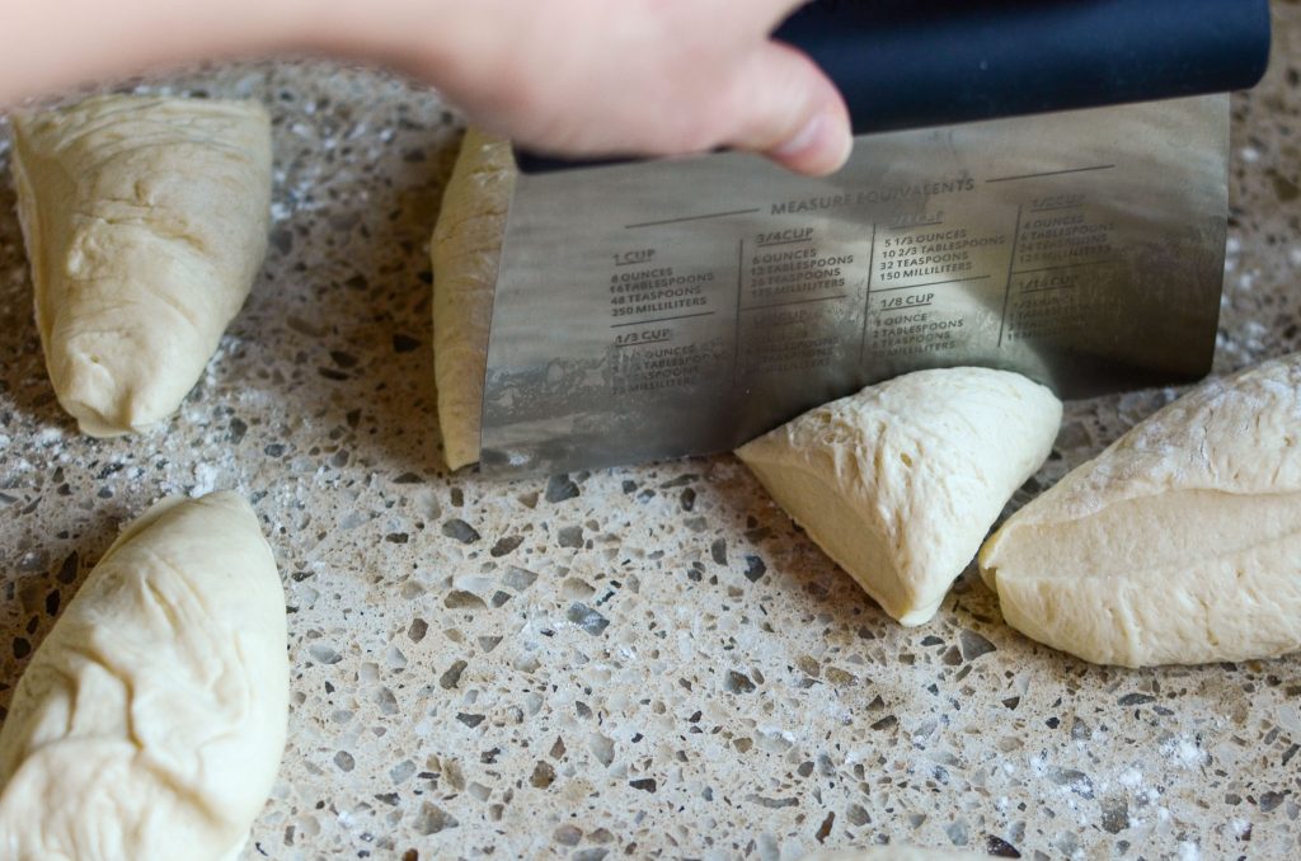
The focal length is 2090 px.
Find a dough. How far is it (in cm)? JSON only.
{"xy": [139, 245], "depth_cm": 44.7}
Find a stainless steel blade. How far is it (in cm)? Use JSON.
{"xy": [853, 278], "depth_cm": 42.5}
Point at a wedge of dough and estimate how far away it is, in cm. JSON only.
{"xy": [468, 285], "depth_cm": 44.2}
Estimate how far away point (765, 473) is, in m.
0.440
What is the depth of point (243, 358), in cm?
46.0
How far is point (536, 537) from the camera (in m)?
0.432
